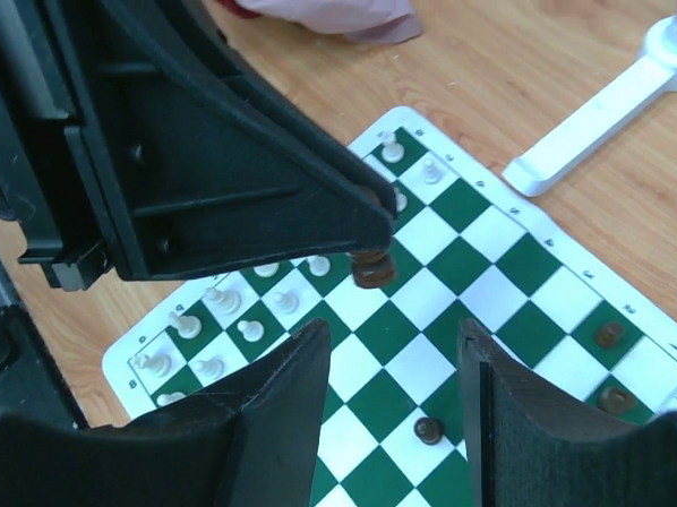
Seen from the wrist camera, the white stand near column 671, row 68 is offset from the fingertips by 0.21 m to the right.
In the pointing direction, the distance still to close between the jaws and the white stand near column 671, row 68 is 0.29 m.
